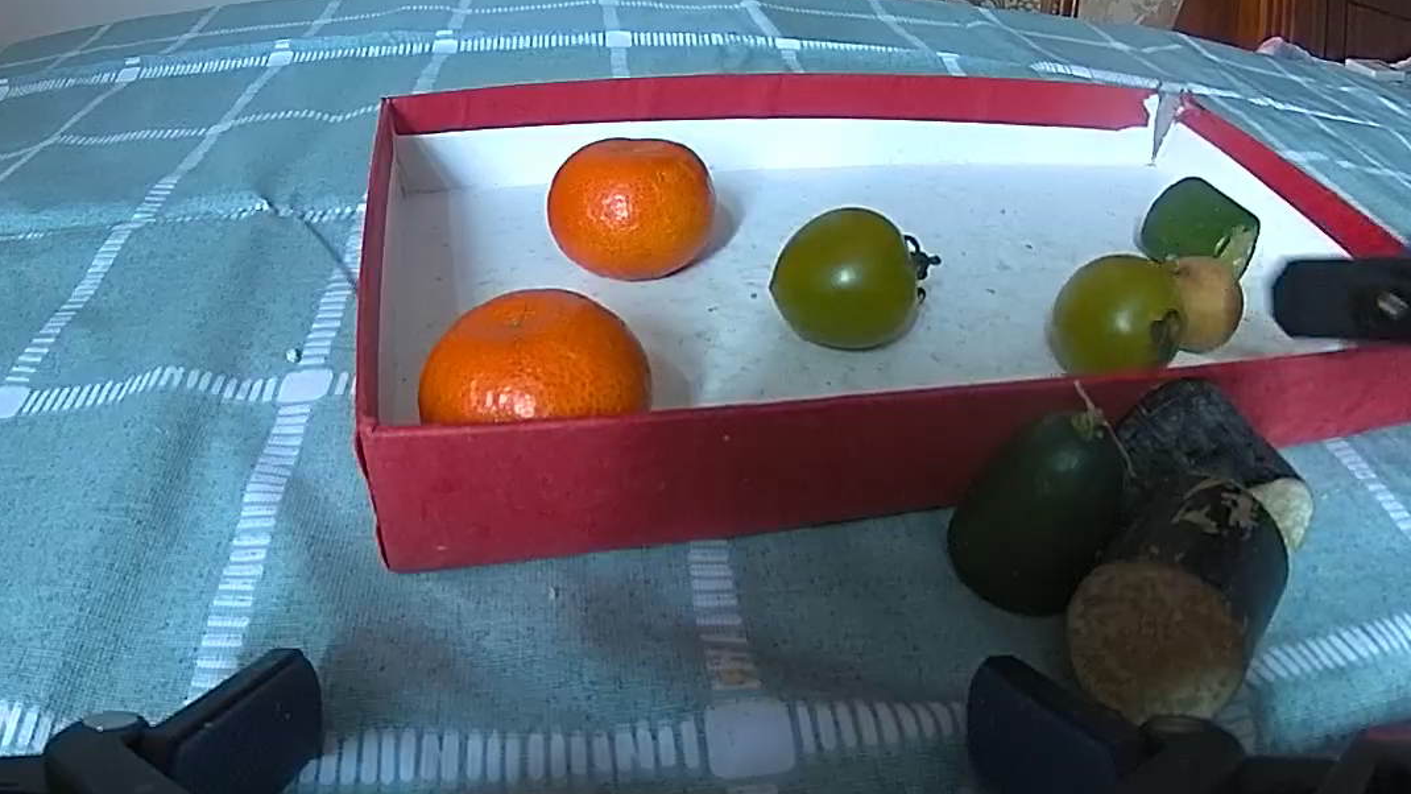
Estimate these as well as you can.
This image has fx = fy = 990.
Q: Quick one: is the dark green fruit near x=844, y=285 under 6 cm wide?
(A) No (B) Yes
A: (B)
Q: Compute the norm of the vector from the dark green fruit near x=844, y=285 to the red box near x=778, y=429.
(A) 11.9 cm (B) 6.9 cm
A: (B)
Q: For this image, determine the depth of the red box near x=778, y=429.
(A) 17.0 cm (B) 36.9 cm
A: (A)
